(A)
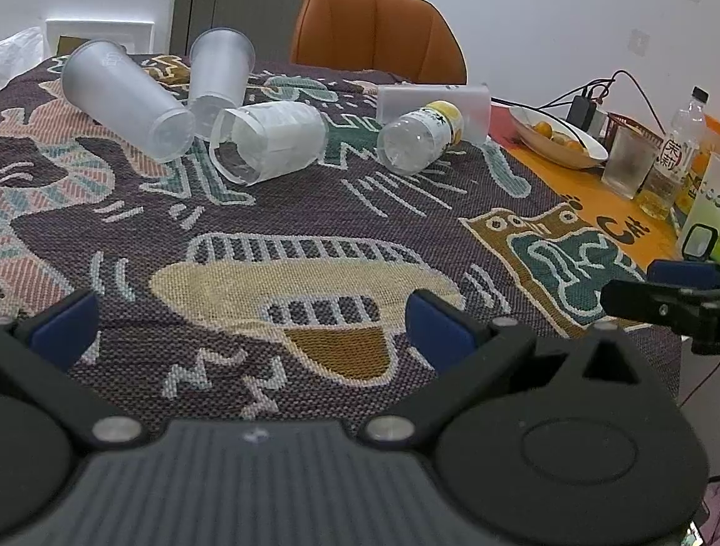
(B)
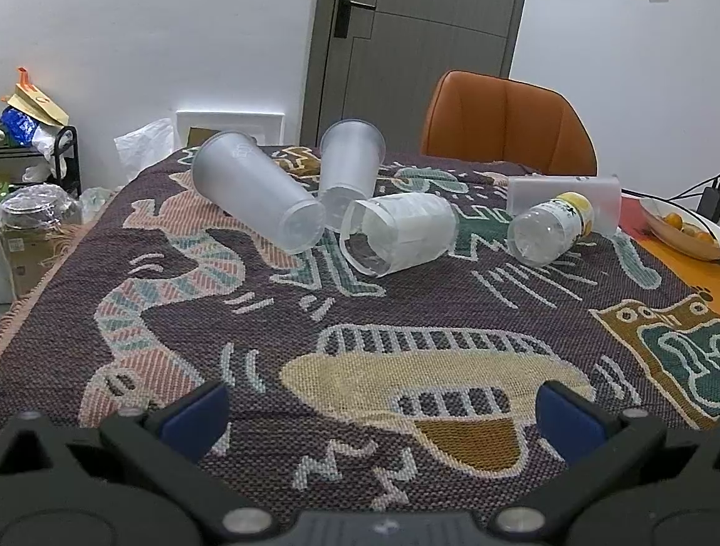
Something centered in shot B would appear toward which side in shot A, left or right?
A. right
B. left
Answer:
B
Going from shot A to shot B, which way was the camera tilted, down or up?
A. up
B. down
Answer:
A
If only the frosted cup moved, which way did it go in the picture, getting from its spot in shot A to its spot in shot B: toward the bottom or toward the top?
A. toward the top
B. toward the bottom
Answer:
B
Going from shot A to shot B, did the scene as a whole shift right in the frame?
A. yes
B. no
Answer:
A
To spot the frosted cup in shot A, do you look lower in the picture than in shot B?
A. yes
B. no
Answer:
B
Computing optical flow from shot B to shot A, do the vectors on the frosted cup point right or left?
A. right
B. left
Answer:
B
